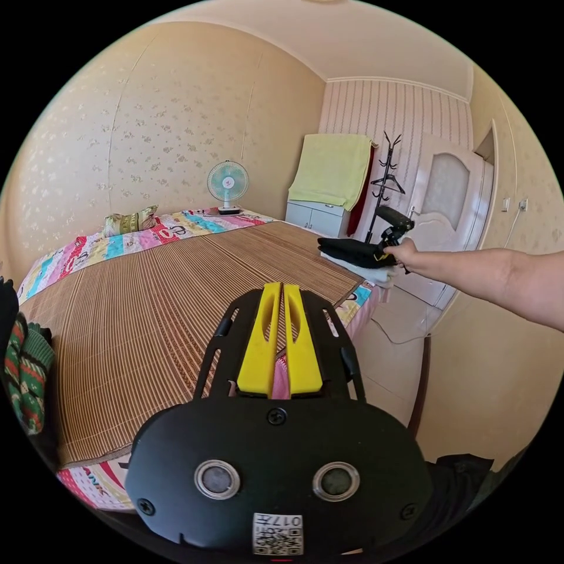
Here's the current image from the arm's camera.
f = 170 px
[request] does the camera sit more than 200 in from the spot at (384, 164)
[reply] No.
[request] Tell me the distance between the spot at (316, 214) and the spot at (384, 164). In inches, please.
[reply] 55 in.
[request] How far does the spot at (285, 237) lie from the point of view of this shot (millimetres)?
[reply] 1165 mm.
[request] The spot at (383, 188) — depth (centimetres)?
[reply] 195 cm.
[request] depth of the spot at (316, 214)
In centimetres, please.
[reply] 247 cm.
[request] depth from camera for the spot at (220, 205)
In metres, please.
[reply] 1.97 m.
